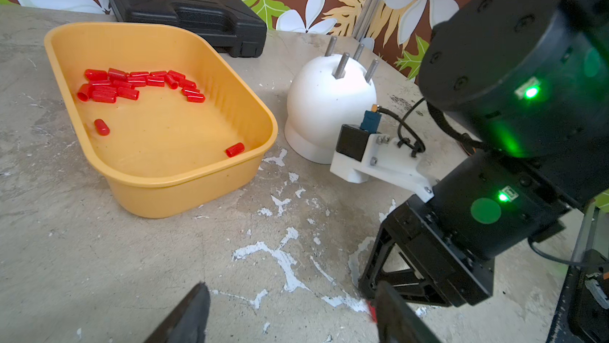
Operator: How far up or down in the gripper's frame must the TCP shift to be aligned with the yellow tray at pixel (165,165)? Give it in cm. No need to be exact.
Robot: Down: 3 cm.
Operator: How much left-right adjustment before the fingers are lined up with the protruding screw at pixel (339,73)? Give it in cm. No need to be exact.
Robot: Right: 5 cm.
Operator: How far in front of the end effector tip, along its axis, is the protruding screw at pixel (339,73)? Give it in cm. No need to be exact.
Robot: ~22 cm.
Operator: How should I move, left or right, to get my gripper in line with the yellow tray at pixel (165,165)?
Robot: Left.
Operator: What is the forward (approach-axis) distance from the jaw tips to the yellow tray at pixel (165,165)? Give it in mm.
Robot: ~165 mm.
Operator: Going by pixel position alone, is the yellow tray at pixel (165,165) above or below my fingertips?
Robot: Above.
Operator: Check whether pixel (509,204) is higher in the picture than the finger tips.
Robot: Yes.
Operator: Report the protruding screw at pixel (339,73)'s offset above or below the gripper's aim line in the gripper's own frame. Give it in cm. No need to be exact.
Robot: Up: 4 cm.
